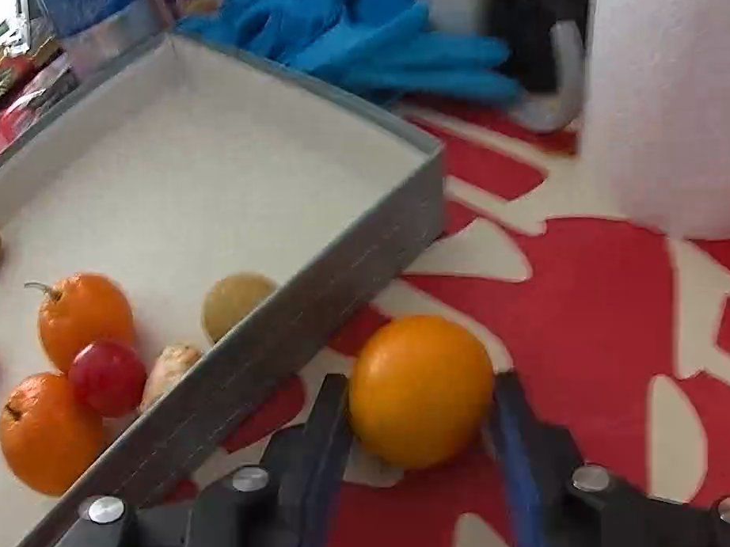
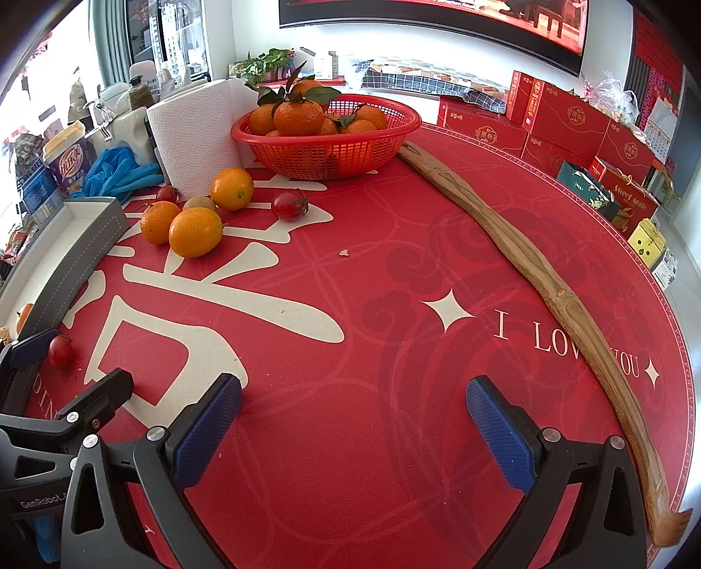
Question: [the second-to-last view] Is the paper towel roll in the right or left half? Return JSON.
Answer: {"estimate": "right"}

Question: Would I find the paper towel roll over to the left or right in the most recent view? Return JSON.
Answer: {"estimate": "left"}

